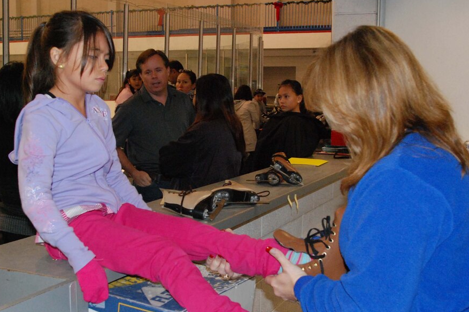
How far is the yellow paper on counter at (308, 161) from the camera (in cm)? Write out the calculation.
Edge pixels: (288, 159), (327, 162)
Physical size: about 29.1 cm
Apparent size = sqrt((327 - 288)^2 + (162 - 159)^2) = 39 px
Focal length: about 560 px
Depth = focal length * physical size / apparent size = 560 * 29.1 / 39 = 417.8 cm
